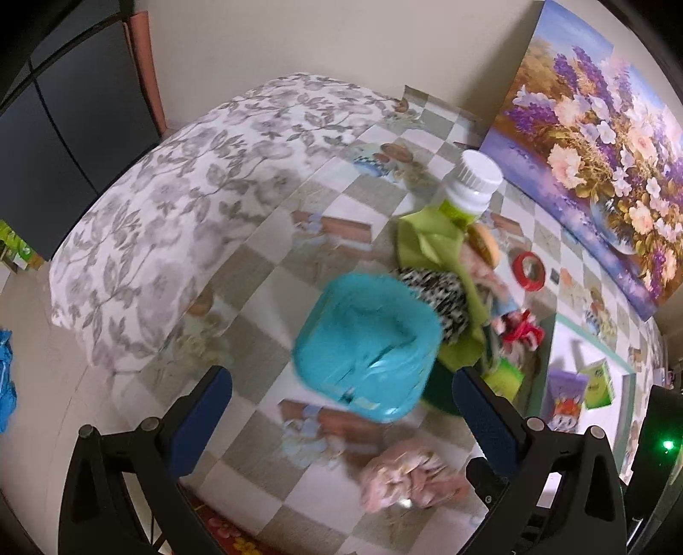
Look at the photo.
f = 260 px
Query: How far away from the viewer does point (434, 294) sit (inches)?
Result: 7.7 in
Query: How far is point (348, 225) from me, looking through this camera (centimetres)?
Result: 28.6 cm
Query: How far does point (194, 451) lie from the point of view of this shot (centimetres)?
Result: 6.6 cm
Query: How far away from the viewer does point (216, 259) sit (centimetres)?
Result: 25.5 cm
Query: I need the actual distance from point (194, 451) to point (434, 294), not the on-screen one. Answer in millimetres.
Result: 186 mm
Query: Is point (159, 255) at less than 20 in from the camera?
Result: yes
